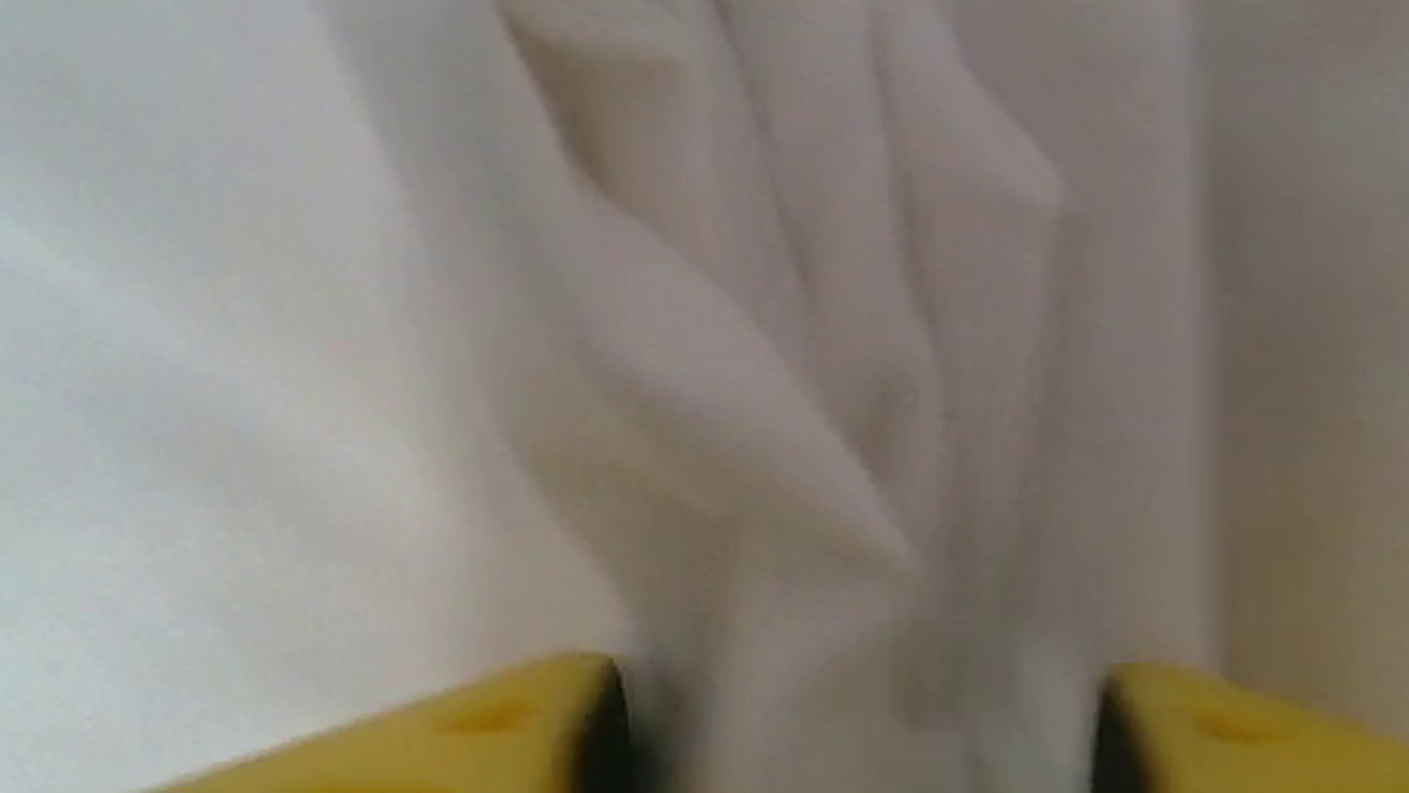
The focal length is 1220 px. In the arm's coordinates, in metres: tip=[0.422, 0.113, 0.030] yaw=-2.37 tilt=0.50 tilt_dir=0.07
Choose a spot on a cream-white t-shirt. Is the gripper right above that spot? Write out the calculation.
Cream-white t-shirt: pixel (812, 82)
Spot straight below the gripper: (906, 670)
Error right in the image ≈ -0.010 m
Error up in the image ≈ 0.049 m
Image right, in the arm's axes = (cos(yaw), sin(yaw)) = (cos(-2.37), sin(-2.37)) = (-0.717, -0.697)
Image up, in the arm's axes = (-sin(yaw), cos(yaw)) = (0.697, -0.717)
Move = error right * image right + error up * image up = -0.010 * (-0.717, -0.697) + 0.049 * (0.697, -0.717) = (0.041, -0.028) m
Target = tip + move = (0.422, 0.113) + (0.041, -0.028) = (0.463, 0.085) m
Distance to move = sqrt(0.041^2 + (-0.028)^2) = 0.050 m
Lined up (within 0.02 m)? 0.050 >= 0.02, so no
